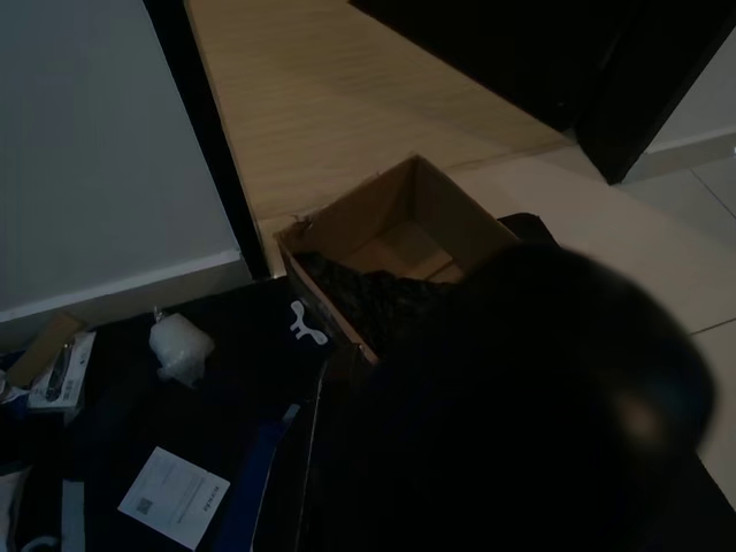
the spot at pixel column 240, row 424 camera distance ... 60.7 cm
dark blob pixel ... column 519, row 403
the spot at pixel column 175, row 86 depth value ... 44.1 cm
